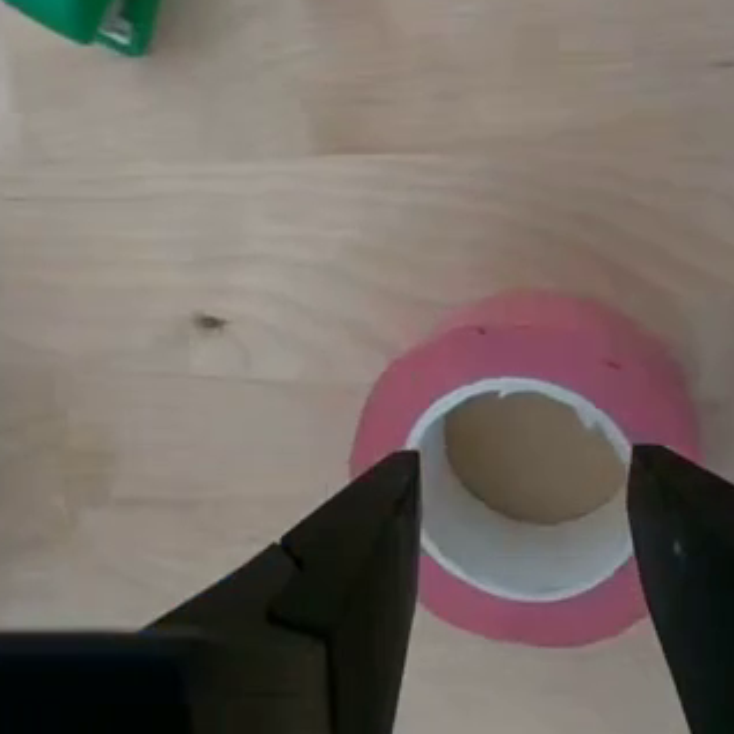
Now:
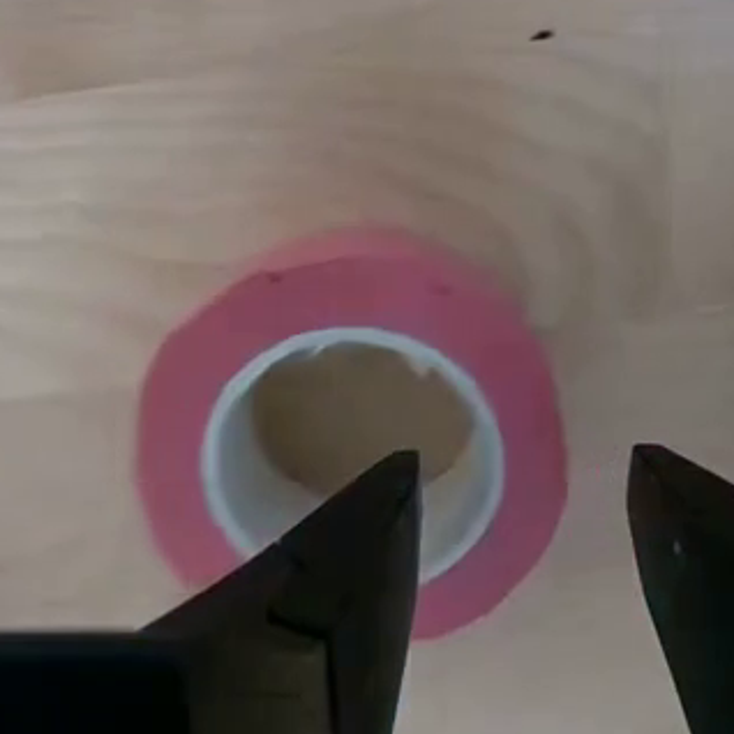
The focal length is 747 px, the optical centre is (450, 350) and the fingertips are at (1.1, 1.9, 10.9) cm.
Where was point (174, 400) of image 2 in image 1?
[386, 413]
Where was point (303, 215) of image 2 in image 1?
[516, 276]
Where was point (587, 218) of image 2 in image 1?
out of view
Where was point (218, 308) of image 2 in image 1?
[434, 346]
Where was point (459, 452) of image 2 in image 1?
[607, 500]
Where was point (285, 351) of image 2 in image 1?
[479, 389]
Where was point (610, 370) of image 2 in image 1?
out of view
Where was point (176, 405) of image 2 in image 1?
[387, 417]
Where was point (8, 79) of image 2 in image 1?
[311, 140]
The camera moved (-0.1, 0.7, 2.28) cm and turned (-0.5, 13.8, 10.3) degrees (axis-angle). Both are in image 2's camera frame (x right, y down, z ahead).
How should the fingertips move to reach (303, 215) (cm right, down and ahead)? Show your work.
In image 1: (516, 276)
Lens distortion: small
Corrected for the turn = (516, 276) rotated by (0.5, -13.8, -10.3) degrees = (321, 274)
Disparity in y = 274 - 215 = 59 px
Pixels from centre = 274 - 350 = -76 px
Depth = (focal length · move down - pixels from centre · move ahead) / disparity = (747 · 0.7 - (-76) · 2.28) / 59 = (522.9 - (-173.28)) / 59 = 696.18 / 59 = 11.8 cm
Right of the camera = (x - centre x) · depth / focal length = (303 - 450) · 11.8 / 747 = -2.3 cm
Down from the camera = (y - centre y) · depth / focal length = (215 - 350) · 11.8 / 747 = -2.1 cm
From the fingertips = (right, down, depth) - fingertips = (-2.3, -2.1, 11.8) - (1.1, 1.9, 10.9) = (-3.4, -4.0, 0.9) cm
If I closed now, would that point be between the fingertips? no
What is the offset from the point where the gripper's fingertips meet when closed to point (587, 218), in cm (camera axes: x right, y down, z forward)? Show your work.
In image 1: out of view, so can't triangulate
Depth ≈ 12.4 cm
Right of the camera = (x - centre x) · depth / focal length = (587 - 450) · 12.4 / 747 = 2.3 cm
Down from the camera = (y - centre y) · depth / focal length = (218 - 350) · 12.4 / 747 = -2.2 cm
From the fingertips = (right, down, depth) - fingertips = (2.3, -2.2, 12.4) - (1.1, 1.9, 10.9) = (1.2, -4.1, 1.5) cm
If I closed now, would that point be between the fingertips? no
